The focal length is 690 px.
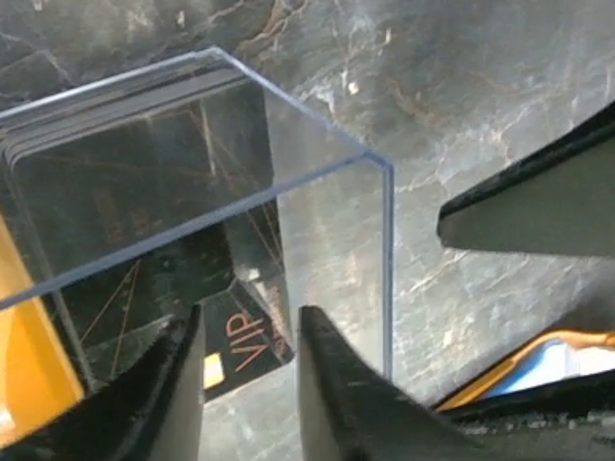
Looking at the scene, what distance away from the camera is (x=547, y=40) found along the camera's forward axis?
214 millimetres

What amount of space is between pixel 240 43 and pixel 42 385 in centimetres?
9.6

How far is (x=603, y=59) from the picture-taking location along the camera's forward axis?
0.762 feet

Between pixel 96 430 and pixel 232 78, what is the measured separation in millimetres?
103

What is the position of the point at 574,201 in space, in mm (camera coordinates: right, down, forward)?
(65, -7, 173)

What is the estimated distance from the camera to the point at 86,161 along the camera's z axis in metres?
0.143

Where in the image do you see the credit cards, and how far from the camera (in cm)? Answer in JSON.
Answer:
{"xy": [132, 234], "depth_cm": 14.7}

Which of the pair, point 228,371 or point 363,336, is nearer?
point 228,371

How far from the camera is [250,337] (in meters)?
0.183

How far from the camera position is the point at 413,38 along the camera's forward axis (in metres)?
0.187

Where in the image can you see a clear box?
[321,250]

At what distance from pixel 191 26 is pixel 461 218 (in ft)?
0.277

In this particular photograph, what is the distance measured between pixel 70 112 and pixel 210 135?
0.103 ft

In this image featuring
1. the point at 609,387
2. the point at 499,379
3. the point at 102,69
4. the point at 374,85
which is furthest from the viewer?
the point at 499,379

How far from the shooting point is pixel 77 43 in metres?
0.141

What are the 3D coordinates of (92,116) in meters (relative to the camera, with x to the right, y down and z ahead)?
(-0.047, -0.025, 0.146)

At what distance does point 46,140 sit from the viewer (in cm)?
14.1

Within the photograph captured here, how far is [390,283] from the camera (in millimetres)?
229

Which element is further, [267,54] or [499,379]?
[499,379]
